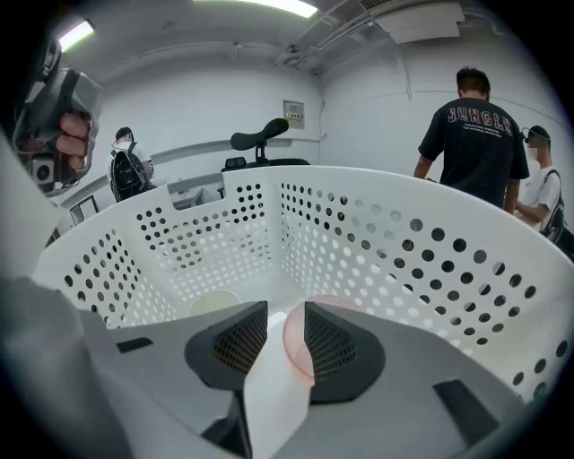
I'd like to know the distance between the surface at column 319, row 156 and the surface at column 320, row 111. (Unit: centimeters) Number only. 102
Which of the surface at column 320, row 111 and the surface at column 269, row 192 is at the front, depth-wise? surface at column 269, row 192
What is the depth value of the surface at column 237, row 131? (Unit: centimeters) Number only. 192
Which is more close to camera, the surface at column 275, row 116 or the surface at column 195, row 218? surface at column 195, row 218
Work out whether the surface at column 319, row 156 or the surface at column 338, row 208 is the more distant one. surface at column 319, row 156
